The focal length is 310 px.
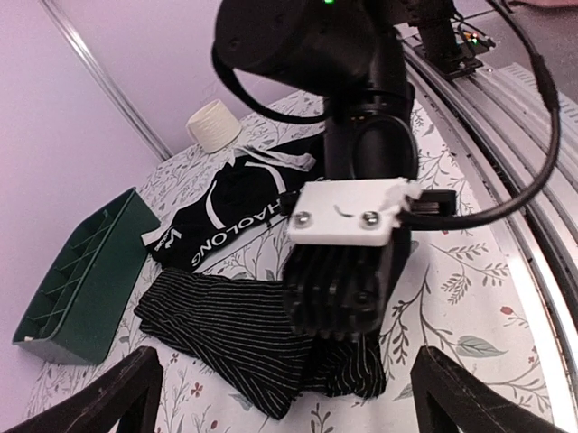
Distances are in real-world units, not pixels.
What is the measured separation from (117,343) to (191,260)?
6.17 inches

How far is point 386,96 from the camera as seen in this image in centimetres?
15.7

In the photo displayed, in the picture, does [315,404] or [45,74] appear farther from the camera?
[45,74]

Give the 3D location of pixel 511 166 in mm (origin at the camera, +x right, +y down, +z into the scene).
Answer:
(210, -43, 232)

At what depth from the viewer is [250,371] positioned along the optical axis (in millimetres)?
213

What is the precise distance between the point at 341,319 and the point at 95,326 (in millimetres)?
375

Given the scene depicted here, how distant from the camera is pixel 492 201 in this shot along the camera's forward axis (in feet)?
0.784

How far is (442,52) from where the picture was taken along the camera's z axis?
0.420 m

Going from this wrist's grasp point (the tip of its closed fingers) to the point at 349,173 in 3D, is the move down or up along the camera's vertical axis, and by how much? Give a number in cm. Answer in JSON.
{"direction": "up", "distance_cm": 7.2}

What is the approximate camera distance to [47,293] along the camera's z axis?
43.6cm

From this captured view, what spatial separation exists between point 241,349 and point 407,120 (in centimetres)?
20.7

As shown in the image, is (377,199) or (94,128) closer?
(377,199)

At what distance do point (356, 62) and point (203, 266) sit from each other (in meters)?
0.302

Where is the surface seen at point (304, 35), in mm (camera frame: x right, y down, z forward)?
(7, -66, 102)

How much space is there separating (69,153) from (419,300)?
76.9 cm

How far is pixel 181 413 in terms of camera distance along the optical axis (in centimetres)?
22.3

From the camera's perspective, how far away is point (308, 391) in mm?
191

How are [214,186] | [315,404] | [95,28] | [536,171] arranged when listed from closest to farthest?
1. [315,404]
2. [536,171]
3. [214,186]
4. [95,28]

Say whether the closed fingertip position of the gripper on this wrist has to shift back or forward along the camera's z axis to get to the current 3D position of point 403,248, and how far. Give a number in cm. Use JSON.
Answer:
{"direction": "forward", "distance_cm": 6.2}

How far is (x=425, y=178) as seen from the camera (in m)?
0.283

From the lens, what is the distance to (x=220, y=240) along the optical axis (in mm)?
371

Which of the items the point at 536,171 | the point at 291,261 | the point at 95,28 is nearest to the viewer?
the point at 291,261

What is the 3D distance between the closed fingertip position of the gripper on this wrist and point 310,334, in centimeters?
1.5

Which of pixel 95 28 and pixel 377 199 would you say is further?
pixel 95 28

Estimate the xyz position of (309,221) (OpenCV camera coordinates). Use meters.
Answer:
(0.008, 0.003, 0.110)

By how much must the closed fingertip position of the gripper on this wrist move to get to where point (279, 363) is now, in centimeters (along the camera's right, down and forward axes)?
(-0.5, 5.8, 11.2)

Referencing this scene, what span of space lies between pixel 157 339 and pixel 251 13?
33.2 cm
